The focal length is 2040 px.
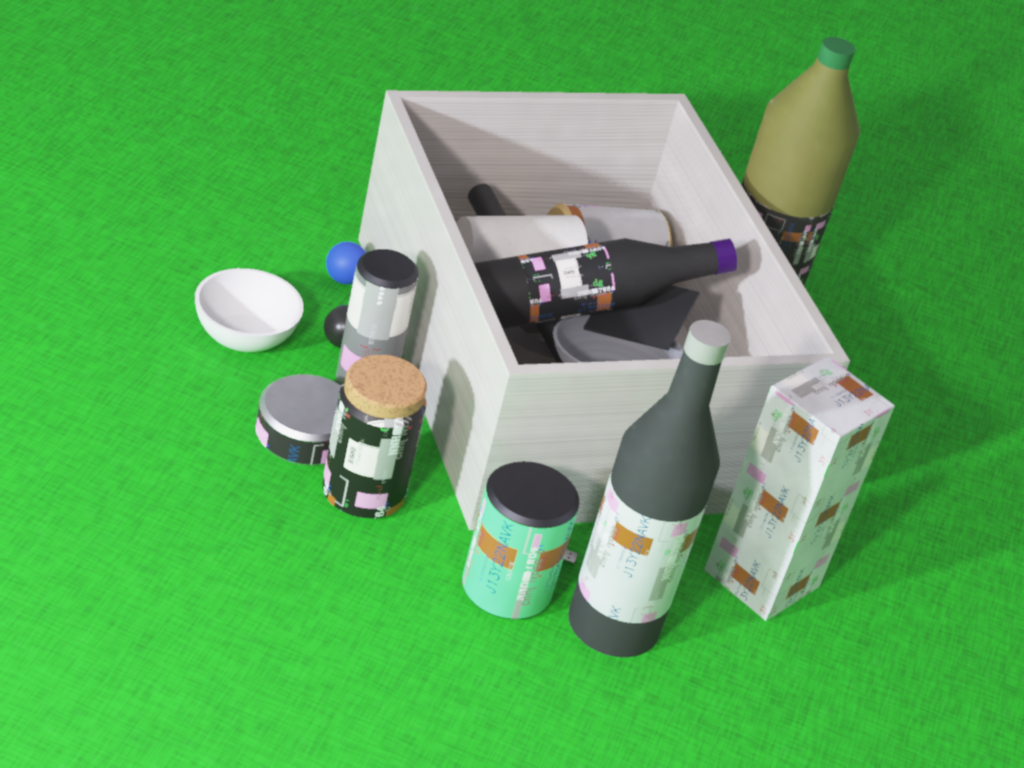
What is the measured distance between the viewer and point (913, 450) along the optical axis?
1.89 meters

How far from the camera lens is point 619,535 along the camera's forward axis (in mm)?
1539

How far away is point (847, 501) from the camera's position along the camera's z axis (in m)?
1.64

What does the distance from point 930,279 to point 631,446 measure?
28.26 inches

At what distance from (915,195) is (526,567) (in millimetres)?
864

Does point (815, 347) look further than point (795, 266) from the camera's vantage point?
No

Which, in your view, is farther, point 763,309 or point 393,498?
point 763,309

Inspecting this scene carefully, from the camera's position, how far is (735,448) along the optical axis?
1.72m

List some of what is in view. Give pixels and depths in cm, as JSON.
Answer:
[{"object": "bottle", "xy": [594, 277], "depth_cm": 173.7}]

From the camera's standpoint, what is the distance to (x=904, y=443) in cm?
189.5

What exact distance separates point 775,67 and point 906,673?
95.5cm

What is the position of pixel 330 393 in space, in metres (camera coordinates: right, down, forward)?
(-0.154, 0.008, 1.732)

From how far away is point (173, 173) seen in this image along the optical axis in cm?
199.2

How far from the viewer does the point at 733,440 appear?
170.9 cm

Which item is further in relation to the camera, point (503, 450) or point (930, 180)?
point (930, 180)

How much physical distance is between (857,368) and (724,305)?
17.6 cm

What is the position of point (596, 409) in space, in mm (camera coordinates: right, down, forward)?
(68, 20, 1637)

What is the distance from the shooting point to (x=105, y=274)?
1.85 meters
